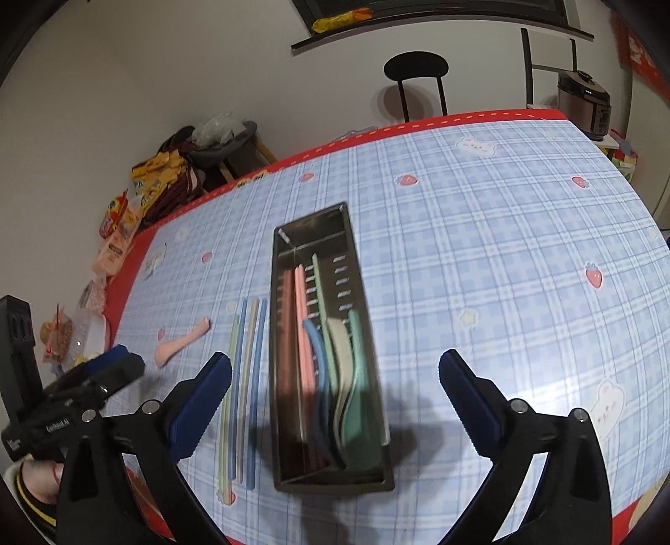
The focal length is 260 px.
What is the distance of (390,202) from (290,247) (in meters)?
0.14

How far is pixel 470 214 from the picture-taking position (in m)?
0.26

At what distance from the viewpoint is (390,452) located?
176 mm

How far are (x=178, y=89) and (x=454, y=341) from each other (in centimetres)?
143.3

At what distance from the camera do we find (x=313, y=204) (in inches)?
14.78

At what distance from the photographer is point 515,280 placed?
206 millimetres

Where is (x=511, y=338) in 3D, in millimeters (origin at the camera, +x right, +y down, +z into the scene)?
(156, 52, 184)

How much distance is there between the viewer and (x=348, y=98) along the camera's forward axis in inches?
37.38

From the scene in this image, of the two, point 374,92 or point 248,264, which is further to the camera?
point 374,92

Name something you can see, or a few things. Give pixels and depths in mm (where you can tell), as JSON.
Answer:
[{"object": "steel utensil tray", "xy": [369, 336], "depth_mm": 197}, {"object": "rice cooker", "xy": [584, 105]}, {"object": "pink spoon", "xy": [180, 344], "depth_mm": 325}, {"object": "small container", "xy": [88, 331]}]

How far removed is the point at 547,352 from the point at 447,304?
11.1 centimetres

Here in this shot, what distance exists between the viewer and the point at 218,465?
0.707 feet

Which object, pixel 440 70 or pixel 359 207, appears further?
pixel 440 70

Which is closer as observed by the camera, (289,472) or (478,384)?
(478,384)

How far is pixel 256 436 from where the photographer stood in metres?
0.22

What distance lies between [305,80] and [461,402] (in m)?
1.22

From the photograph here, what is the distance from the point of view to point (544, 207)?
8.85 inches

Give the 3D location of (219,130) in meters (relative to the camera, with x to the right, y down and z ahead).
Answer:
(-0.468, -0.606, 0.853)
